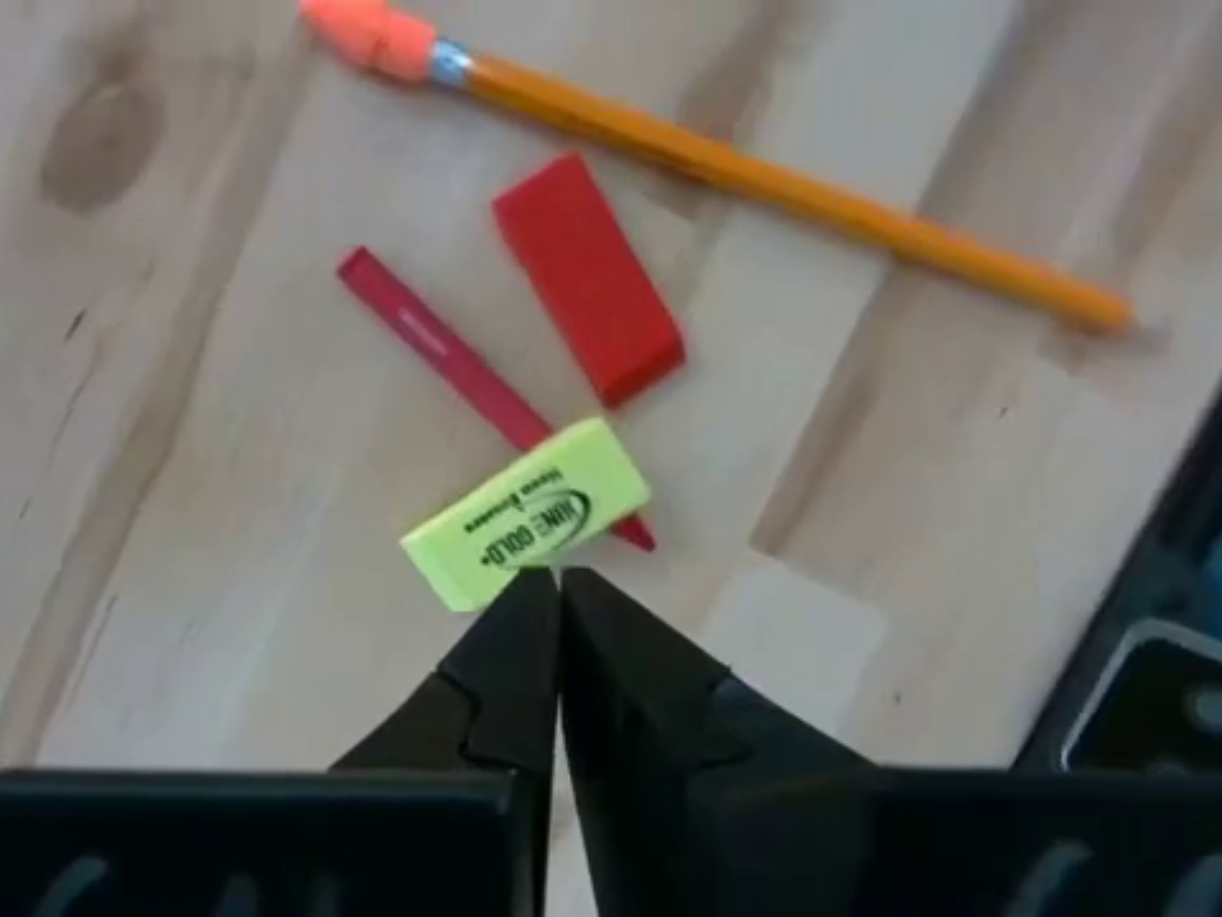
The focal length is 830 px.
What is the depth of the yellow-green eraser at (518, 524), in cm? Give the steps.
Physical span ≈ 4.9 cm
Edges: (430, 583), (625, 453)
Span in the image = √((625 - 430)² + (583 - 453)²) = 234 px
Distance = focal length × physical span / span in the image = 830 × 4.9 / 234 = 17.4 cm
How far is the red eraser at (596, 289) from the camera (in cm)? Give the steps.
Physical span ≈ 4.8 cm
Edges: (533, 180), (650, 382)
Span in the image = √((650 - 533)² + (382 - 180)²) = 233 px
Distance = focal length × physical span / span in the image = 830 × 4.8 / 233 = 17.1 cm
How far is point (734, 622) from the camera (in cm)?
19.0
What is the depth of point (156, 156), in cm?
15.7
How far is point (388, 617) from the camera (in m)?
0.178
